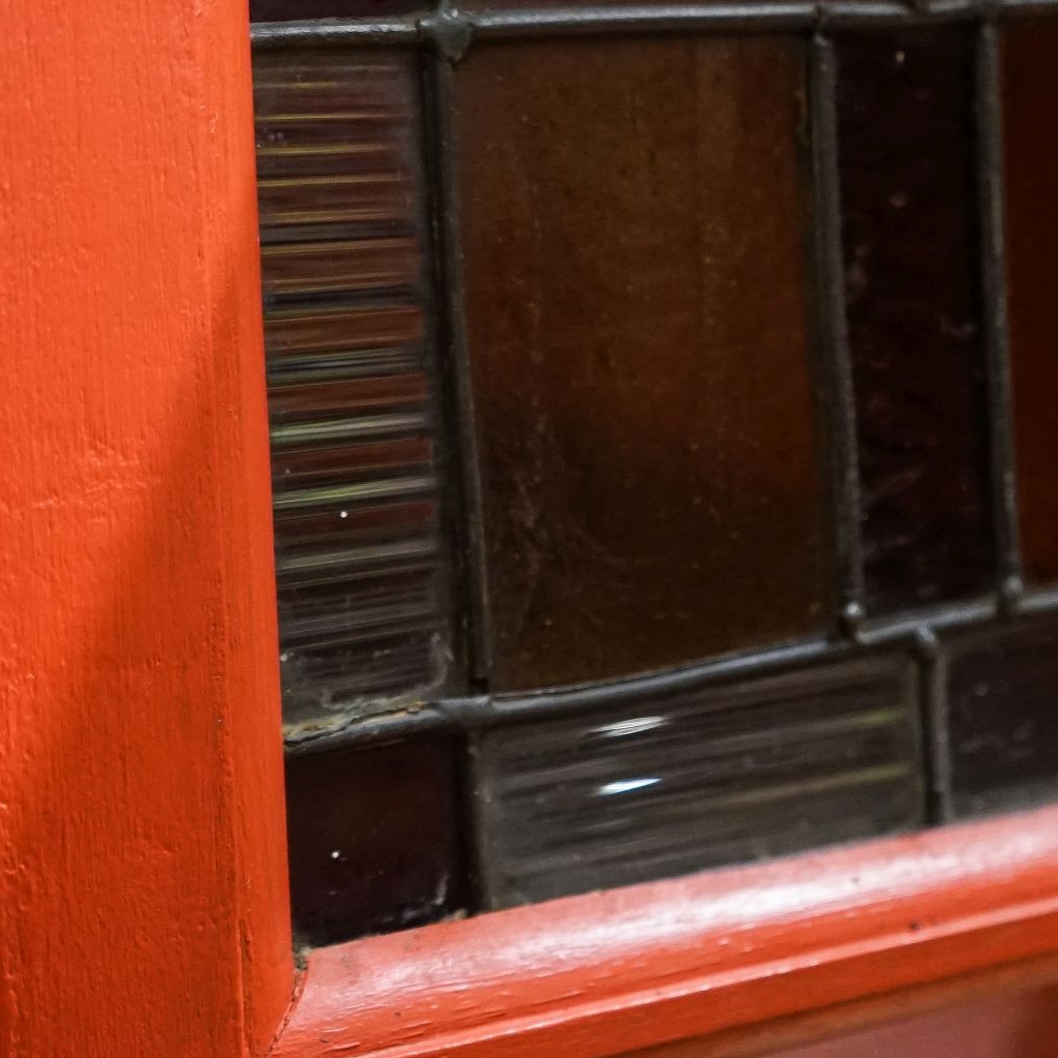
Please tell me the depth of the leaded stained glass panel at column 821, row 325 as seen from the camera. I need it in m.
0.659 metres.
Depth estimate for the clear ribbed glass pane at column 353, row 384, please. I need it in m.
0.611 metres.
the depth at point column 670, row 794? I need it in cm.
65.1 centimetres.
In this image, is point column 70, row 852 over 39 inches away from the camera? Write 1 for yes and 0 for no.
0
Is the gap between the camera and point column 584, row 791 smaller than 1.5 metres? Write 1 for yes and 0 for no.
1
